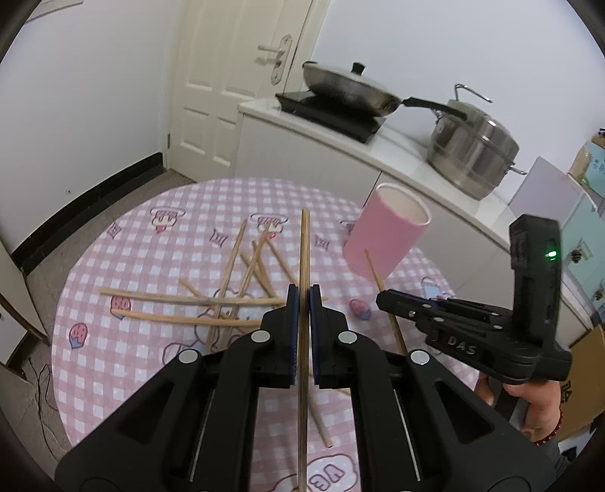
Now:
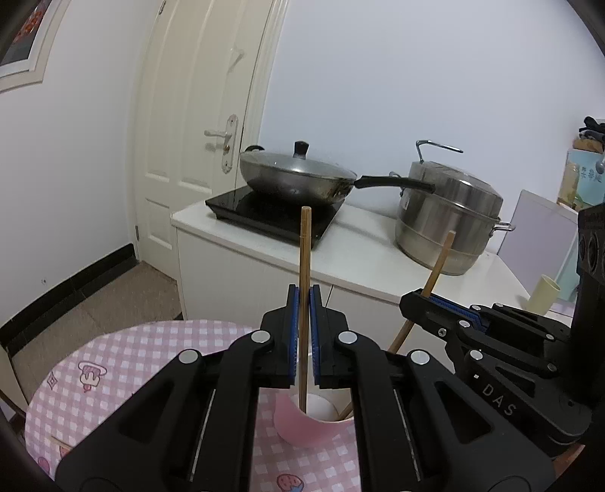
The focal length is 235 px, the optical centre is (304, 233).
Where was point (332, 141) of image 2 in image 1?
[380, 70]
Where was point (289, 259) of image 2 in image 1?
[343, 143]
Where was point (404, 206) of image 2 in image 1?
[439, 131]
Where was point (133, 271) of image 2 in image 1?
[160, 179]
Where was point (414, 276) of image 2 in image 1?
[444, 185]
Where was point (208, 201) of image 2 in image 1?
[278, 95]
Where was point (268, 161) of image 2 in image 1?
[332, 69]
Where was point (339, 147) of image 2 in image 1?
[385, 76]
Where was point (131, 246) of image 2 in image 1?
[159, 155]
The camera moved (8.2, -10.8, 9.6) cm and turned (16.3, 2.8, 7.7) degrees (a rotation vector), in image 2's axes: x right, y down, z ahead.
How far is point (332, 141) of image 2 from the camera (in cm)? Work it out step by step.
In image 1: (380, 70)
Lens distortion: too large to triangulate
Depth ≈ 78.8 cm
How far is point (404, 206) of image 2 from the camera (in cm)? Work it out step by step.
In image 1: (439, 131)
Lens distortion: too large to triangulate
Depth ≈ 54.4 cm
